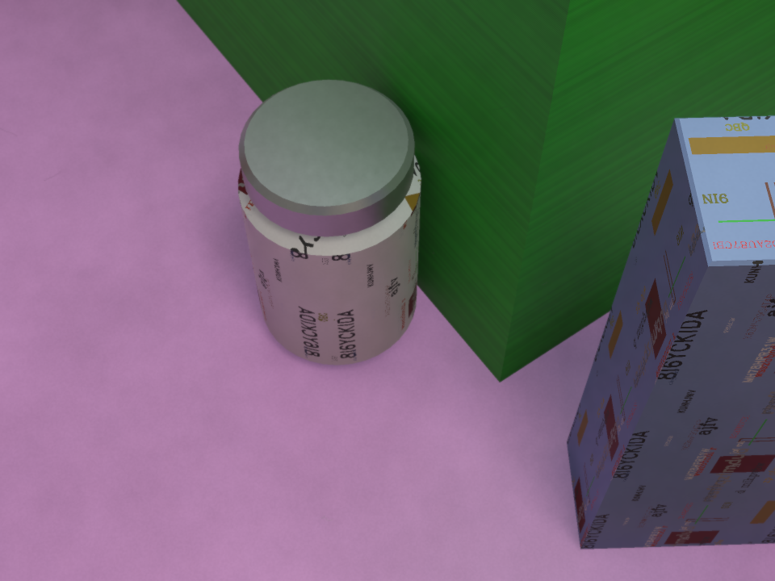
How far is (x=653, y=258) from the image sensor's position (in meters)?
0.26

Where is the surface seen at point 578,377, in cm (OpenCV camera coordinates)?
(7.2, 3.3, 40.1)

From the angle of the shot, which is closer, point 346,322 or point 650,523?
point 650,523

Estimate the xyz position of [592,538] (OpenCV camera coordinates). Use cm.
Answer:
(6.8, 8.3, 35.6)

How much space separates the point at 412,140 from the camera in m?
0.34

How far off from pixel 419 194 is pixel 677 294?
12.7 centimetres

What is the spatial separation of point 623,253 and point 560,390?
5.7 cm

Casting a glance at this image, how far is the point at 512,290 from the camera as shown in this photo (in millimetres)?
349

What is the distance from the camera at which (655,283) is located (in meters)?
0.26

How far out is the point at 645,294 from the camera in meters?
0.27

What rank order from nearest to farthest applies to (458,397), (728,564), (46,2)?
(728,564) → (458,397) → (46,2)

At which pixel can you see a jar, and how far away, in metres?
(332,219), 0.324 metres

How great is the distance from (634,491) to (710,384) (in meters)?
0.07

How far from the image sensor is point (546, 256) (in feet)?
1.11

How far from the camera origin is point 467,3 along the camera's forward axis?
0.28 meters

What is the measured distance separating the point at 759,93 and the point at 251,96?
0.22 meters

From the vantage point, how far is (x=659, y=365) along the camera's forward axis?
0.841 ft
